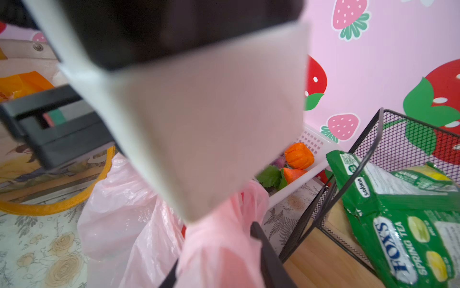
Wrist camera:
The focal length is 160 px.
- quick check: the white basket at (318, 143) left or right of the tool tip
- right
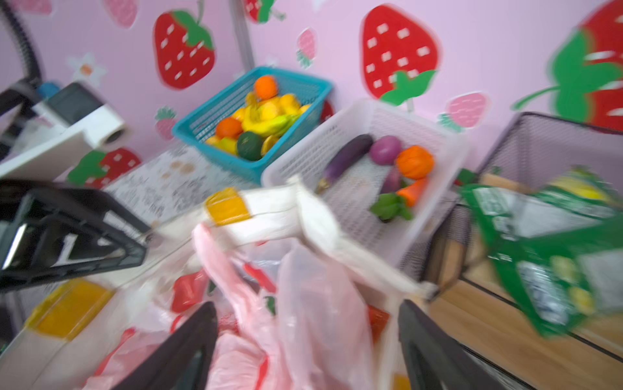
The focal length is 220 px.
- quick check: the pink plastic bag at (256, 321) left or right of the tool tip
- left
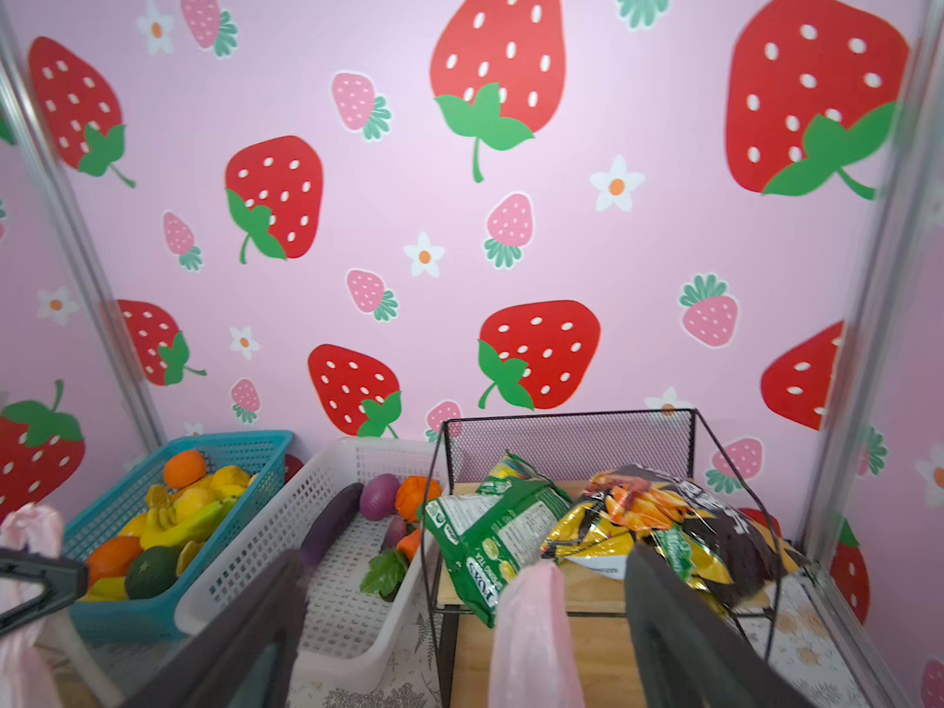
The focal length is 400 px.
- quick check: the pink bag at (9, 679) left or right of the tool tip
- left
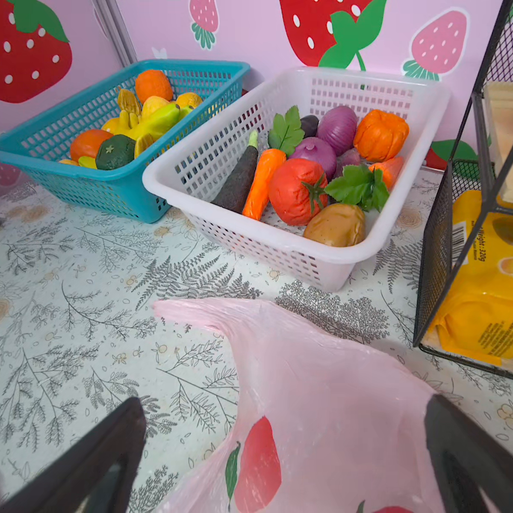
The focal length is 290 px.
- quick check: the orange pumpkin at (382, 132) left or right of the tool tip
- right
